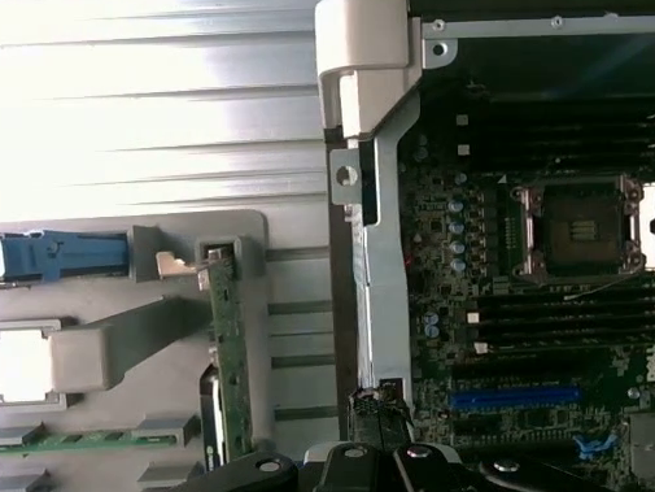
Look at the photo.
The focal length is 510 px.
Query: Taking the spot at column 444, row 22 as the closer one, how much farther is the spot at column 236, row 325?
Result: Relative to the camera, the spot at column 236, row 325 is deeper than the spot at column 444, row 22 by 13.0 cm.
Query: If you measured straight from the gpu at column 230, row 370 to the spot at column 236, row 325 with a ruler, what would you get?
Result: Going straight from the gpu at column 230, row 370 to the spot at column 236, row 325 covers 3.4 cm.
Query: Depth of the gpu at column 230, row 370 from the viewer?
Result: Relative to the camera, the gpu at column 230, row 370 sits at a depth of 31.6 cm.
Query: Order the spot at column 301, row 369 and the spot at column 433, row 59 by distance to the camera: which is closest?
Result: In the comparison between the spot at column 301, row 369 and the spot at column 433, row 59, the closer to the camera is the spot at column 433, row 59.
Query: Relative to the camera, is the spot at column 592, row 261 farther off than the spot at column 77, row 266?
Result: Yes.
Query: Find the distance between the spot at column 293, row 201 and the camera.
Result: In camera coordinates, the spot at column 293, row 201 has a depth of 37.9 cm.
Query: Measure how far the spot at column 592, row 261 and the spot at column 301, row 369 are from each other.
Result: Measured point to point, the spot at column 592, row 261 and the spot at column 301, row 369 are 22.5 cm apart.
